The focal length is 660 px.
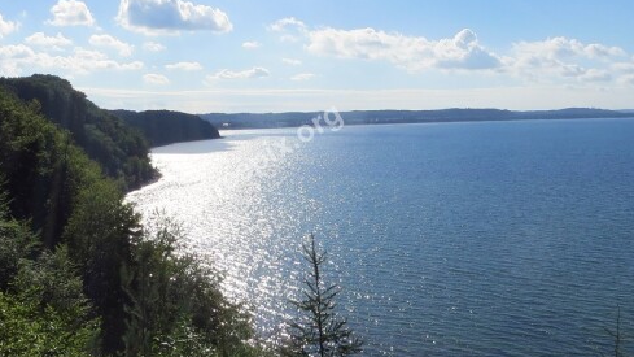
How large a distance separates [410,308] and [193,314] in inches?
595

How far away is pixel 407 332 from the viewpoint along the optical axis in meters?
40.2

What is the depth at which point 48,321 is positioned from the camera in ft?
53.4

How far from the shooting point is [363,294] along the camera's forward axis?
48.0 meters

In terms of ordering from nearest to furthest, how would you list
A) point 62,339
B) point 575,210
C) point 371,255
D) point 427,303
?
point 62,339 → point 427,303 → point 371,255 → point 575,210

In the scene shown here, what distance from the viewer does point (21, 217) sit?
149 ft

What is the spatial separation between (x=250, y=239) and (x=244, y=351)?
4039cm

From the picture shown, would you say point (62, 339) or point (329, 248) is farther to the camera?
point (329, 248)

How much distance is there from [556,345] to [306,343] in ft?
77.4

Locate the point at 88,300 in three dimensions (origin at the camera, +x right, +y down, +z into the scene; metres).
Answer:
(-12.86, 6.88, 36.82)

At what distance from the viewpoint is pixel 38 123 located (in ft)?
174

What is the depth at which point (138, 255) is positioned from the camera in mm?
41897

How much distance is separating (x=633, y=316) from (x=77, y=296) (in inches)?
1250

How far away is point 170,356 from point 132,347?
1626 centimetres

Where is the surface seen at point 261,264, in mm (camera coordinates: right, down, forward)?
(-5038, 7741, 59346)

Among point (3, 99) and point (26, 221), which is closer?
point (26, 221)

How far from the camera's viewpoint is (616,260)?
52.3 metres

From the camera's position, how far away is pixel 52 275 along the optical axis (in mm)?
30969

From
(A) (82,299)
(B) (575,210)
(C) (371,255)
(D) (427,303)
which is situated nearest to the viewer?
(A) (82,299)

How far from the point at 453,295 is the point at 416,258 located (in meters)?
10.4

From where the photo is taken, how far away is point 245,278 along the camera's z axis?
5502 cm

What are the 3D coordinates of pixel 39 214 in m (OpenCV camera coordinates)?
(-20.85, 2.75, 49.26)

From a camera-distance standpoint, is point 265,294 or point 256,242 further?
point 256,242
